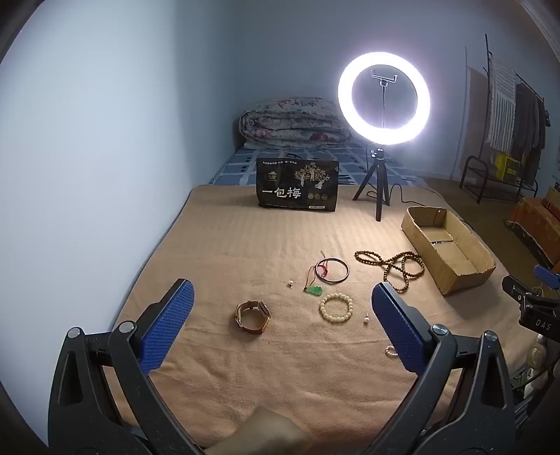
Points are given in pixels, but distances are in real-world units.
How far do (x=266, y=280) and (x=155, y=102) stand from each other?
1.720ft

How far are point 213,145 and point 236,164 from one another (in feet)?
0.572

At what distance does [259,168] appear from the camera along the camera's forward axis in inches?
23.74

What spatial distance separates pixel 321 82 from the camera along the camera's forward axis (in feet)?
4.535

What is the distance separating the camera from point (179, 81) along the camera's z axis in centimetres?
52.7

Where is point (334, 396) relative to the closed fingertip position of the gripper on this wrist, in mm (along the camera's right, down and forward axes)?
(74, 205, 86)

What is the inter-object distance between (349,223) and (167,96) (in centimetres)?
63.8

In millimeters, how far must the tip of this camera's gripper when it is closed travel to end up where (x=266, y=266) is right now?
313

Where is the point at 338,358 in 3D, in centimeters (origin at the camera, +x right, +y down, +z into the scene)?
(8.7, 20.5, 26.7)

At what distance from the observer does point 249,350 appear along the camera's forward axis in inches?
11.17

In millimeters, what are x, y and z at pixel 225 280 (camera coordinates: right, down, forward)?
(-108, 117, 404)

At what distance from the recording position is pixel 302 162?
57.8 cm

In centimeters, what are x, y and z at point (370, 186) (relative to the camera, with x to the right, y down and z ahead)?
(34.8, -13.5, 77.7)

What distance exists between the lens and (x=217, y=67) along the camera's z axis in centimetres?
82.6

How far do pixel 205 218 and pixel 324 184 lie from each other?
352 millimetres

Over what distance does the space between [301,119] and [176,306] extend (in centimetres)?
129.4

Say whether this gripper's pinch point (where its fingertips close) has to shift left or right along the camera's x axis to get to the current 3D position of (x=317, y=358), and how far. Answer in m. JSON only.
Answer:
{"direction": "right", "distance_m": 0.055}

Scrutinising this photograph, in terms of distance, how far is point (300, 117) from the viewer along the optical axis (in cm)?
118.2

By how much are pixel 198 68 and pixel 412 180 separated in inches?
41.34

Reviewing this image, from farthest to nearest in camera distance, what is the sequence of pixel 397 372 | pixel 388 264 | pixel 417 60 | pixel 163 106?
1. pixel 417 60
2. pixel 163 106
3. pixel 388 264
4. pixel 397 372

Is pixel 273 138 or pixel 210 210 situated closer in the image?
pixel 210 210

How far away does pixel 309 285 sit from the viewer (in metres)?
0.393

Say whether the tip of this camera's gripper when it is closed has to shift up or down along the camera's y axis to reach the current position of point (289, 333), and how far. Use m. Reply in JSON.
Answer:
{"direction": "down", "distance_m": 0.144}

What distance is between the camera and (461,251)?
0.426 meters

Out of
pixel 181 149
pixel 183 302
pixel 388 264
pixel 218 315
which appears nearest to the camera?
pixel 183 302

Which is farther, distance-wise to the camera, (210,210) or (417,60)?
(417,60)

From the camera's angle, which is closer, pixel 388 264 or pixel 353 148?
pixel 388 264
